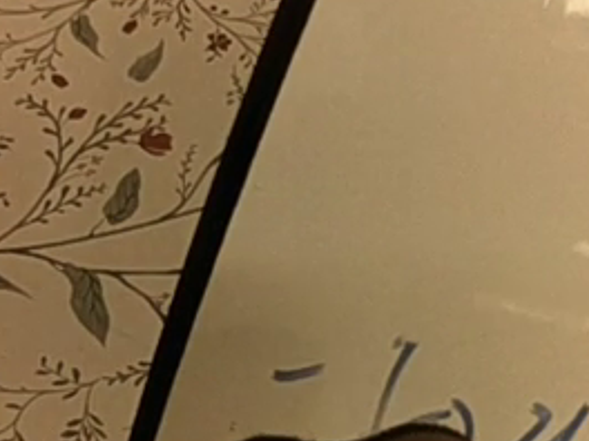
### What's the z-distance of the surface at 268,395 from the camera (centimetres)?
I'd say 15.6 centimetres.

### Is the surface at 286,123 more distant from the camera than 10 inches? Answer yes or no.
no

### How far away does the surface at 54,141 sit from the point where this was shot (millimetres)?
It's about 353 millimetres away.

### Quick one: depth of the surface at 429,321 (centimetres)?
It's roughly 14.4 centimetres from the lens.

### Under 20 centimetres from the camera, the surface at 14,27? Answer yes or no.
no

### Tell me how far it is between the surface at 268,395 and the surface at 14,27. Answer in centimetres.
It comes to 30.4 centimetres.

